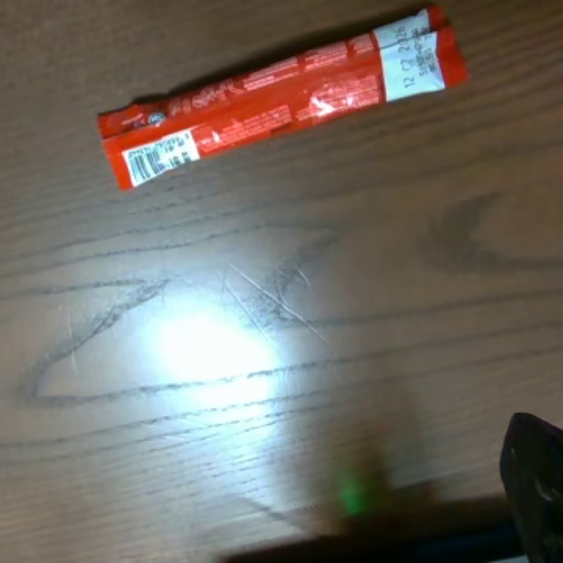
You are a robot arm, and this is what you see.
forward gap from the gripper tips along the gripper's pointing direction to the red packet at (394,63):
15.5 cm
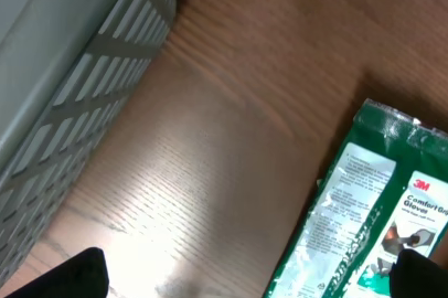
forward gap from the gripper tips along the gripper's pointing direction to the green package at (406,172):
22.4 cm
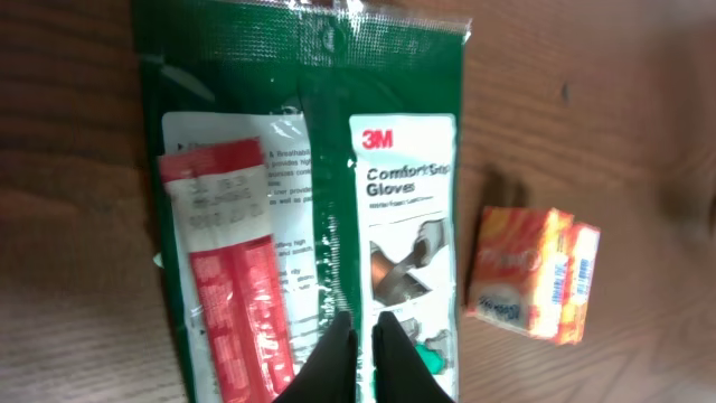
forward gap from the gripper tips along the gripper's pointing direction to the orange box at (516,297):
9.5 cm
